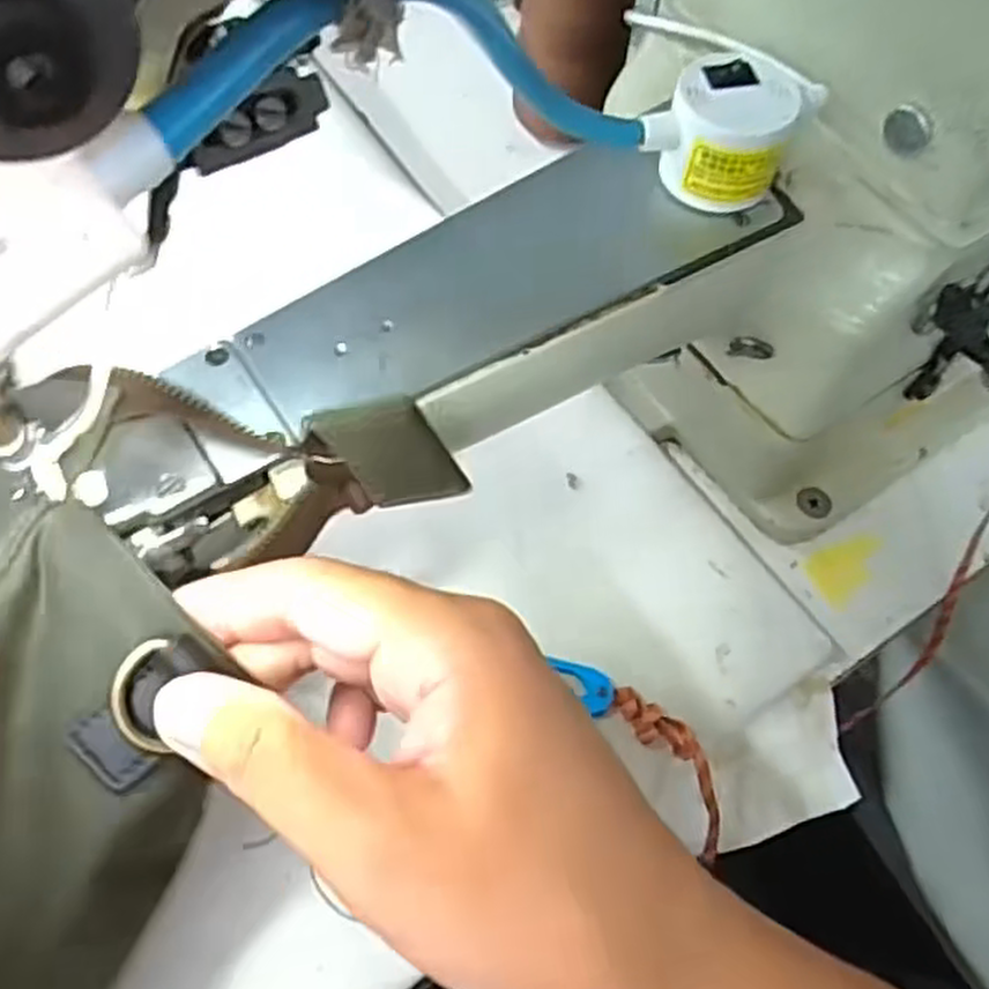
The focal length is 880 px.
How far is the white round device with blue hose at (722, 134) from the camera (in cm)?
26.6
